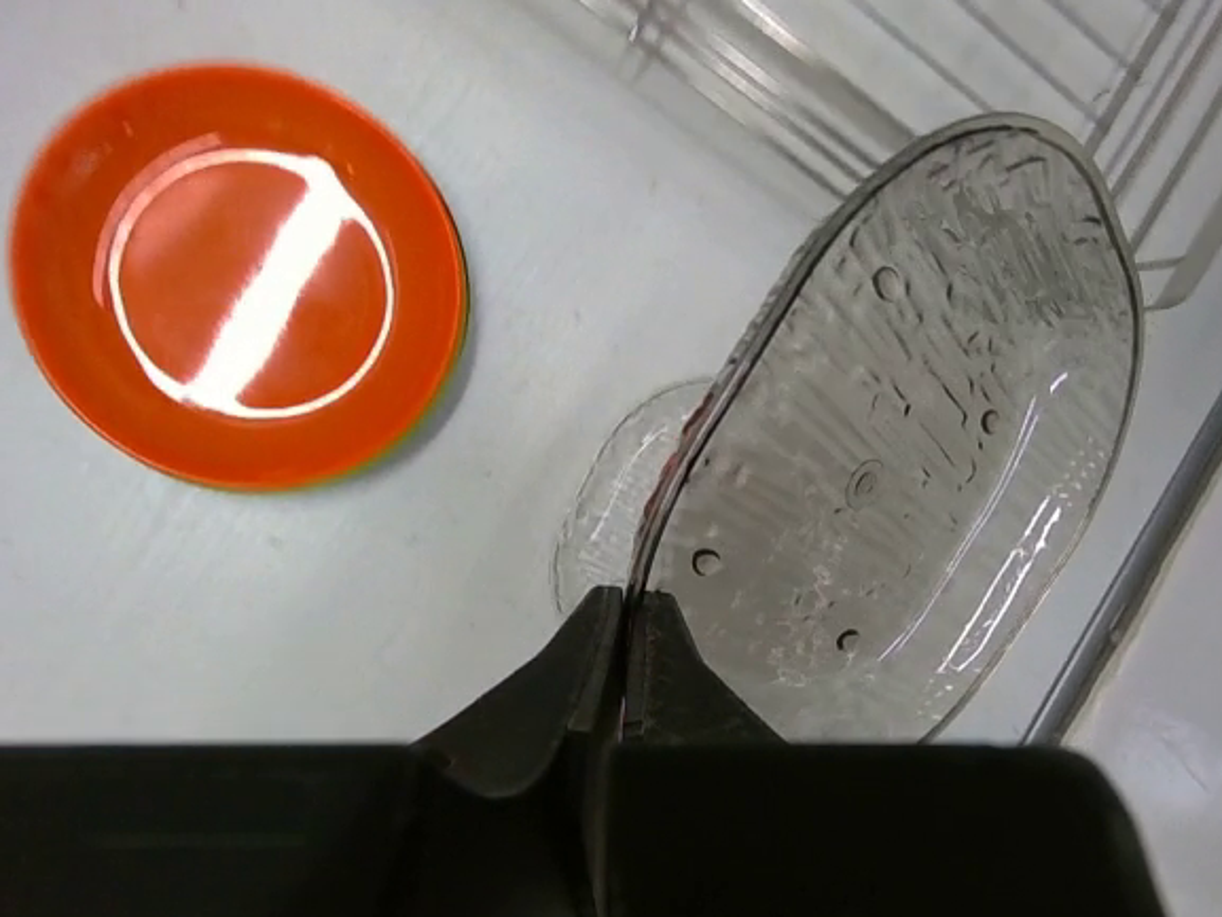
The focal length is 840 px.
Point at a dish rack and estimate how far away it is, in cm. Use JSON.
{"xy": [1182, 94], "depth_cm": 40.5}
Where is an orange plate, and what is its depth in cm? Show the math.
Position in the image: (238, 265)
Edge pixels: (108, 439), (363, 115)
Size in the image = √((363 - 108)² + (439 - 115)²) = 412 px
Real size ≈ 15.0 cm
Distance = focal length · real size / size in the image = 840 · 15.0 / 412 = 30.6 cm
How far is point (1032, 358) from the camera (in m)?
0.190
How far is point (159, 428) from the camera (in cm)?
30.2
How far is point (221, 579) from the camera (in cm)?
33.1
